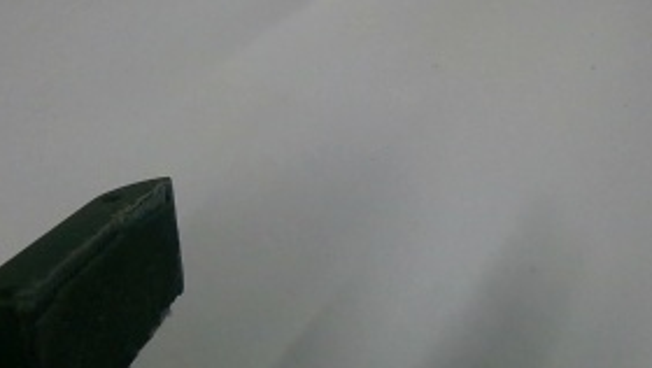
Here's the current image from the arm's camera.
Do you think the spot at pixel (31, 143) or the spot at pixel (303, 329) is closer to the camera? Tell me briefly.
Answer:
Closer: the spot at pixel (303, 329)
What is the true 3D distance from the spot at pixel (424, 271) to the spot at pixel (303, 259), in cm? Round it. Tell me briefly.
Answer:
Estimated: 3 centimeters.
Distance from camera to the spot at pixel (213, 331): does it exceed 20 centimeters?
Answer:
no
